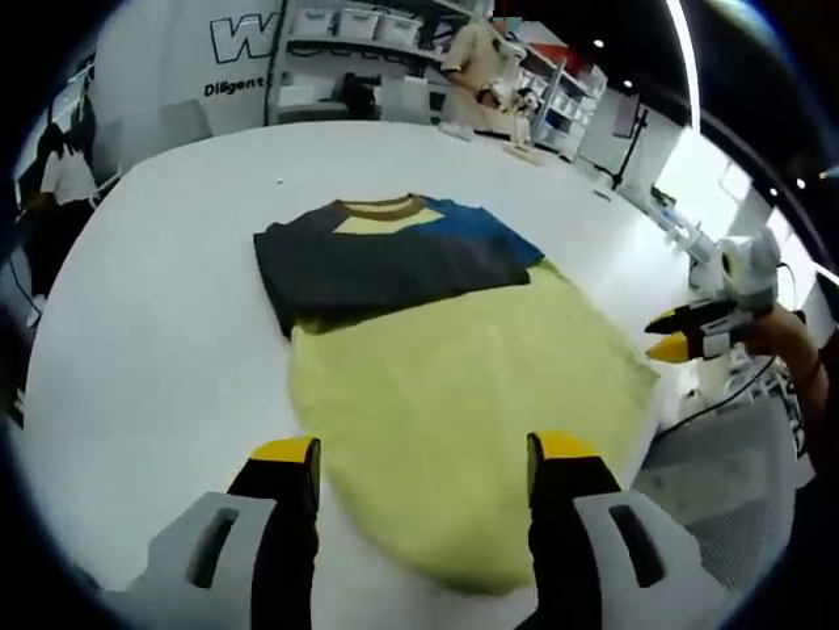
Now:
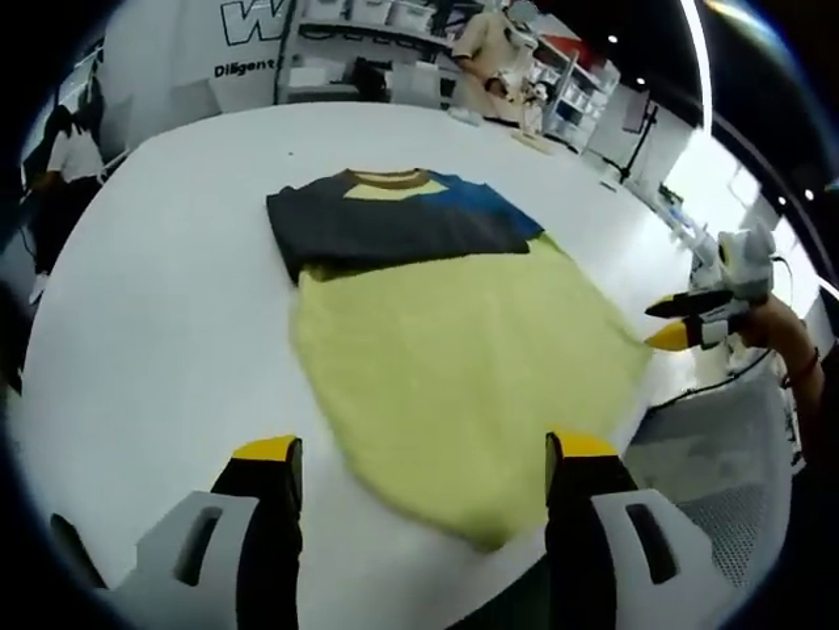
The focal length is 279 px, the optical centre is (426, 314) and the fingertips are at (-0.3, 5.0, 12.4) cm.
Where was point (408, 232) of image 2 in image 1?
[403, 270]
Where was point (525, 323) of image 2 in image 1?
[528, 362]
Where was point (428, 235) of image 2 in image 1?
[424, 272]
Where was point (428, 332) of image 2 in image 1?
[428, 384]
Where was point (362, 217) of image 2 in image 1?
[355, 256]
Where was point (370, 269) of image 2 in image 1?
[366, 317]
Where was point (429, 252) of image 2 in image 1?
[426, 292]
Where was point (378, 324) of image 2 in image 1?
[376, 380]
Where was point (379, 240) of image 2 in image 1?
[374, 282]
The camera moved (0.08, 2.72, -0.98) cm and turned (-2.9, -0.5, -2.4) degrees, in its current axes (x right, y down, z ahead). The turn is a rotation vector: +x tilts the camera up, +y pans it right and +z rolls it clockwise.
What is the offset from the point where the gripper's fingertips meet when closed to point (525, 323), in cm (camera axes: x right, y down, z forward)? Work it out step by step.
Match in image 1: (528, 362)
Lens distortion: too large to triangulate
Depth ≈ 24.9 cm
Right of the camera ≈ 9.2 cm
Down from the camera ≈ 0.8 cm
From the fingertips = (right, down, depth) - fingertips = (9.2, 0.8, 24.9) - (-0.3, 5.0, 12.4) = (9.5, -4.2, 12.5) cm
Between the fingers? no
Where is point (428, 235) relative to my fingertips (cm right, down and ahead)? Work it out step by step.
Match in image 1: (424, 272)
Lens distortion: too large to triangulate
Depth ≈ 28.7 cm
Right of the camera ≈ 0.2 cm
Down from the camera ≈ -8.4 cm
From the fingertips = (right, down, depth) - fingertips = (0.2, -8.4, 28.7) - (-0.3, 5.0, 12.4) = (0.5, -13.4, 16.3) cm
Between the fingers? no
